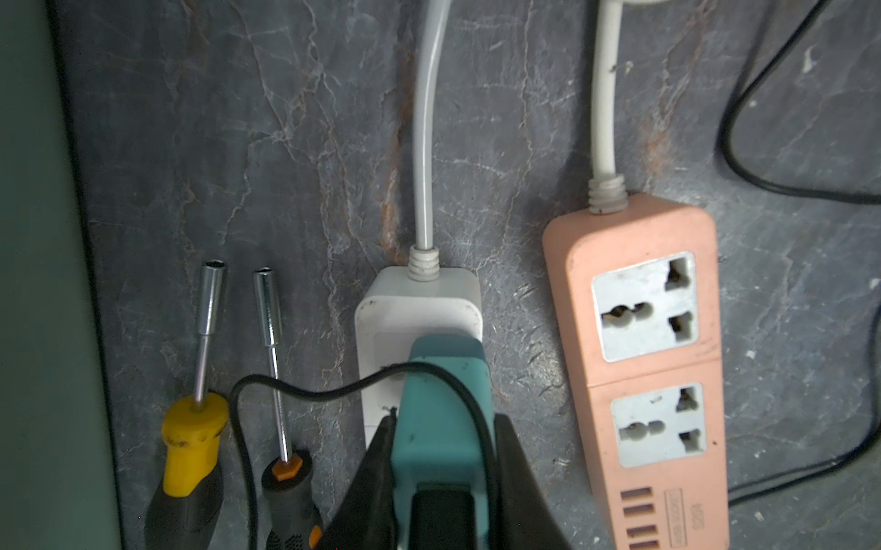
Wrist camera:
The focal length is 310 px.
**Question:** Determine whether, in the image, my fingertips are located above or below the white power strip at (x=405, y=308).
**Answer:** below

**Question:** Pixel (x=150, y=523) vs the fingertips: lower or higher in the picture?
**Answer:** lower

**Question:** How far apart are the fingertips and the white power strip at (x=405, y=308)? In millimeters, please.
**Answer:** 46 mm

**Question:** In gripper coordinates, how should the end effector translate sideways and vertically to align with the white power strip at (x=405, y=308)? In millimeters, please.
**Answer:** 15 mm left and 21 mm up

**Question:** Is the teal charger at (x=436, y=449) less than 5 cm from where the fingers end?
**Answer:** yes

